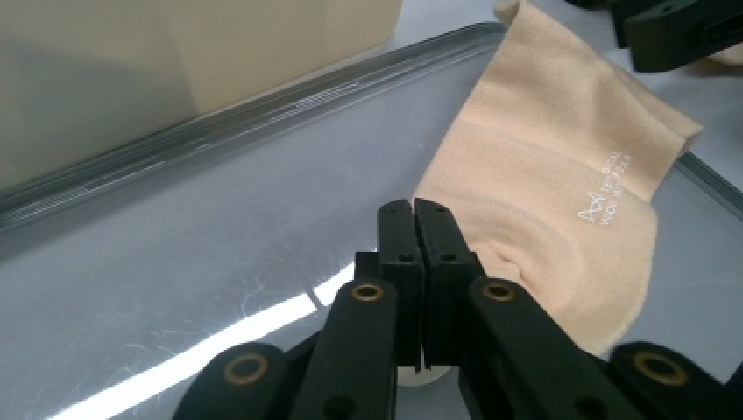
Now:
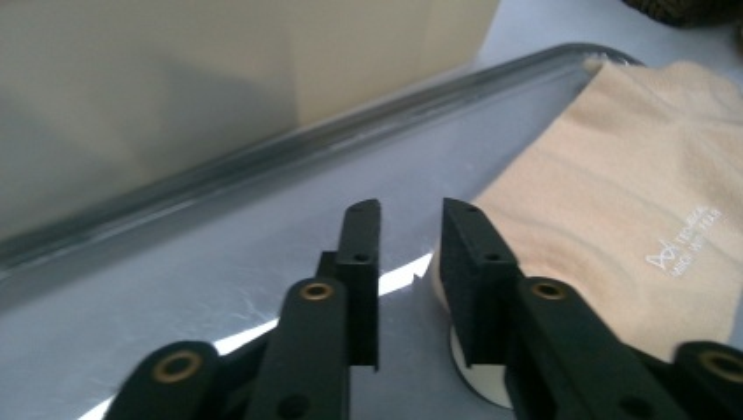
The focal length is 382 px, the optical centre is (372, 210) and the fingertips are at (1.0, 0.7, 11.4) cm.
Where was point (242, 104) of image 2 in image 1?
[123, 92]
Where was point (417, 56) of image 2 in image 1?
[322, 39]
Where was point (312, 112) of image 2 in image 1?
[212, 99]
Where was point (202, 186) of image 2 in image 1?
[89, 181]
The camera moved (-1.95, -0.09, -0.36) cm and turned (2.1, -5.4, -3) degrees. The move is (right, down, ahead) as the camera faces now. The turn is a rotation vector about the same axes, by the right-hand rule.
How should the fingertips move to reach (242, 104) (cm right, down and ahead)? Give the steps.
In image 1: (123, 92)
Lens distortion: small
Corrected for the turn = (123, 92) rotated by (-2.1, 5.4, 3) degrees = (179, 102)
Shift in x = 179 − 242 = -63 px
Pixels from centre = 179 − 372 = -193 px
Depth = (focal length × move right − pixels from centre × move ahead) ÷ shift = (382 × (-1.95) − (-193) × (-0.36)) ÷ (-63) = (-744.9 − 69.48) ÷ (-63) = -814.38 ÷ (-63) = 12.9 cm
Right of the camera = (x − centre x) × depth ÷ focal length = (242 − 372) × 12.9 ÷ 382 = -4.4 cm
Down from the camera = (y − centre y) × depth ÷ focal length = (104 − 210) × 12.9 ÷ 382 = -3.6 cm
From the fingertips = (right, down, depth) − fingertips = (-4.4, -3.6, 12.9) − (1.0, 0.7, 11.4) = (-5.4, -4.3, 1.5) cm
Would closing now pinch that exact spot? no
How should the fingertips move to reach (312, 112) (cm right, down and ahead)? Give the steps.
In image 1: (212, 99)
Lens distortion: small
Corrected for the turn = (212, 99) rotated by (-2.1, 5.4, 3) degrees = (259, 110)
Shift in x = 259 − 312 = -53 px
Pixels from centre = 259 − 372 = -113 px
Depth = (focal length × move right − pixels from centre × move ahead) ÷ shift = (382 × (-1.95) − (-113) × (-0.36)) ÷ (-53) = (-744.9 − 40.68) ÷ (-53) = -785.58 ÷ (-53) = 14.8 cm
Right of the camera = (x − centre x) × depth ÷ focal length = (312 − 372) × 14.8 ÷ 382 = -2.3 cm
Down from the camera = (y − centre y) × depth ÷ focal length = (112 − 210) × 14.8 ÷ 382 = -3.8 cm
From the fingertips = (right, down, depth) − fingertips = (-2.3, -3.8, 14.8) − (1.0, 0.7, 11.4) = (-3.3, -4.5, 3.4) cm
Would closing now pinch that exact spot? no
